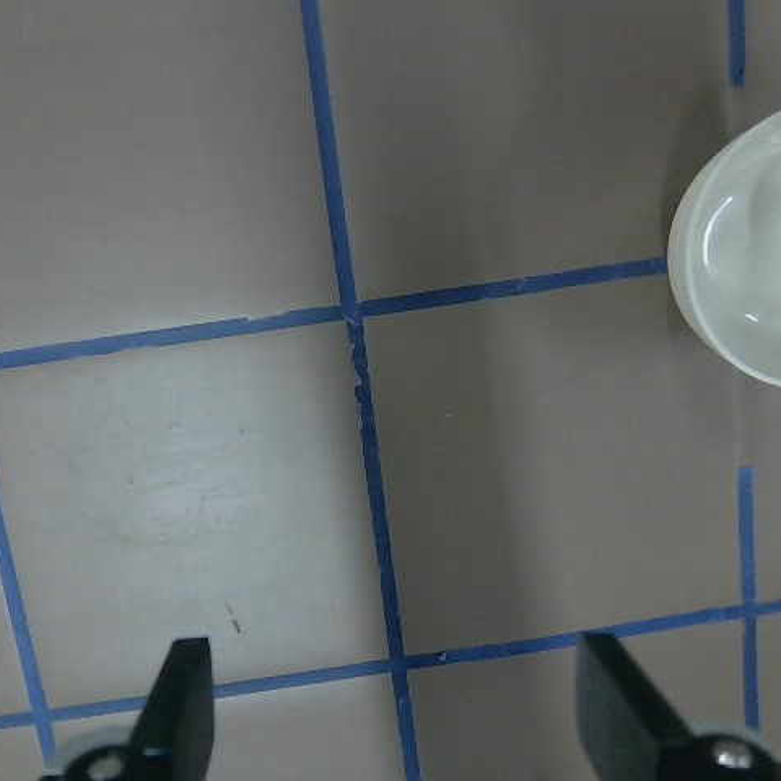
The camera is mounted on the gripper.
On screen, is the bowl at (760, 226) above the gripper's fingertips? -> Yes.
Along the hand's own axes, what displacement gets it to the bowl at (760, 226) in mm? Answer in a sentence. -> The three-part move needed to put the fingertips on the bowl is 245 millimeters right, 124 millimeters up and 316 millimeters forward.
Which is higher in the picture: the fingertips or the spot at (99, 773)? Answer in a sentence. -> The fingertips are higher in the picture.
